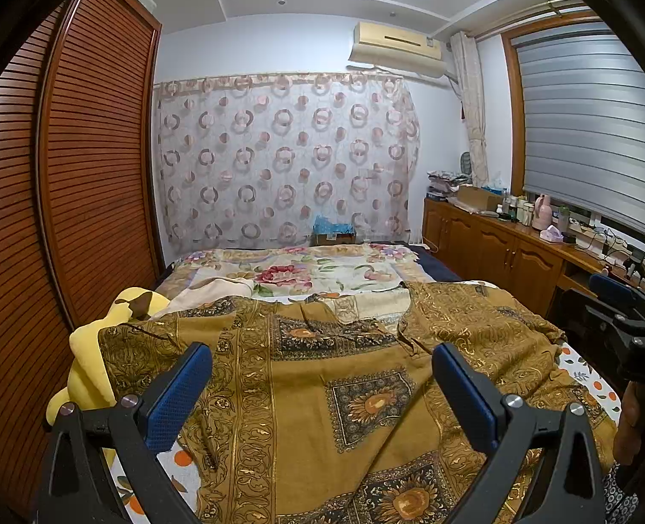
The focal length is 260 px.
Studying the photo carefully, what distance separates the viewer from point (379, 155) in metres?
2.036

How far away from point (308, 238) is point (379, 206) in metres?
0.661

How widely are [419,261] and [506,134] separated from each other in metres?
1.364

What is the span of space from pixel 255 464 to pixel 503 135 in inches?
92.59

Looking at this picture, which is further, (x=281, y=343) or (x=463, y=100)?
(x=463, y=100)

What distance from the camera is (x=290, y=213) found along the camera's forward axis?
2119 millimetres

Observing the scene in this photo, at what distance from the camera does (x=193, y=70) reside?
61.35 inches

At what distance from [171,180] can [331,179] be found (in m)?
1.332

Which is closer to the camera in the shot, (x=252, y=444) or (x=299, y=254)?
(x=252, y=444)

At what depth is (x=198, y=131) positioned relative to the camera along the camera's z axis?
1754 millimetres

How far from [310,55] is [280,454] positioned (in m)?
2.395

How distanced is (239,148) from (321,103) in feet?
2.461

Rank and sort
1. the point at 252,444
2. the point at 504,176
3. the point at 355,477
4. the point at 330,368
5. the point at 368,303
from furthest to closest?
1. the point at 504,176
2. the point at 368,303
3. the point at 330,368
4. the point at 252,444
5. the point at 355,477

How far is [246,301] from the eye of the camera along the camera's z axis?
1.270ft

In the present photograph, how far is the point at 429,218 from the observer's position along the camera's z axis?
7.313ft

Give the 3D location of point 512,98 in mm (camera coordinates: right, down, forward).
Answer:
(1437, -1261, 1308)

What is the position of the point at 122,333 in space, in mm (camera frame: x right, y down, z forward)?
(-251, 87, 251)

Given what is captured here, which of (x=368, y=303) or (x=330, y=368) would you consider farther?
(x=368, y=303)

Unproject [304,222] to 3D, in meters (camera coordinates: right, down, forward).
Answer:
(-0.145, -0.329, 2.160)

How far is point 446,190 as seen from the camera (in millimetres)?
1960

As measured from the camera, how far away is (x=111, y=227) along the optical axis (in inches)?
29.83

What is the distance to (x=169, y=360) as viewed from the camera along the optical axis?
0.251 metres

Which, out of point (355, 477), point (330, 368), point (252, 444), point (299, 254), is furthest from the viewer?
point (299, 254)
